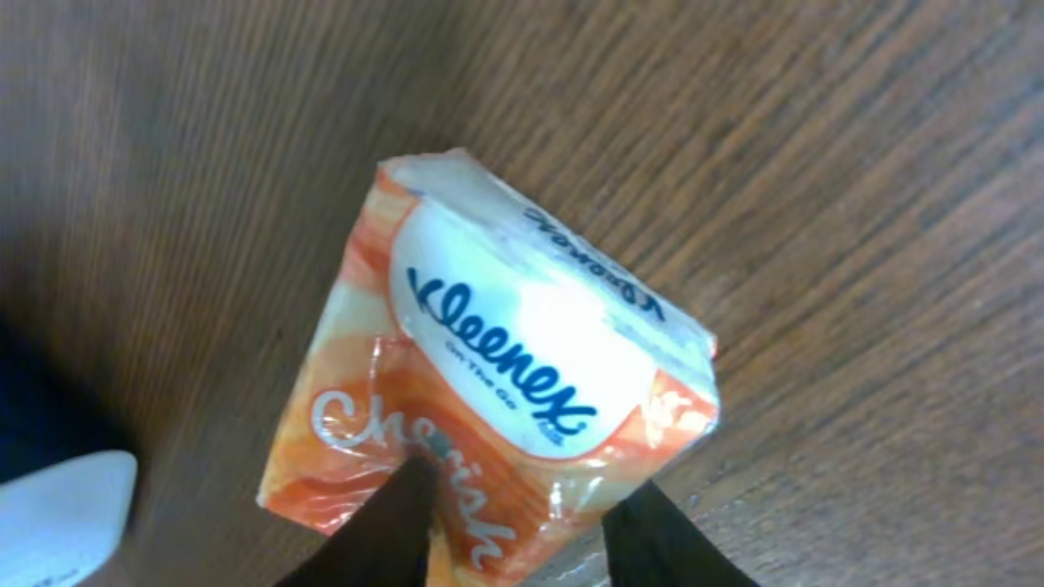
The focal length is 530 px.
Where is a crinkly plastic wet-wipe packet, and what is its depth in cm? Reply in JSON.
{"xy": [498, 351], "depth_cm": 6.9}
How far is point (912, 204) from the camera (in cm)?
7.0
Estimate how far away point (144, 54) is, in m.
0.116
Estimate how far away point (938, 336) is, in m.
0.074
